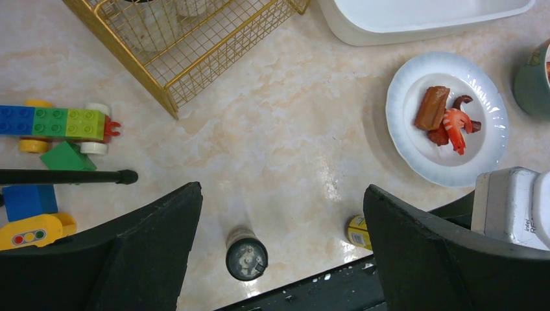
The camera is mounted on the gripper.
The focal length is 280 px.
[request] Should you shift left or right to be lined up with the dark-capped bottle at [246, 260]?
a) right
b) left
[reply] b
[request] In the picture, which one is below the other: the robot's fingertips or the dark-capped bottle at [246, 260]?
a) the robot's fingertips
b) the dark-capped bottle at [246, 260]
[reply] b
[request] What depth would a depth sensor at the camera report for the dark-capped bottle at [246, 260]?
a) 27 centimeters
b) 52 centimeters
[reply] a
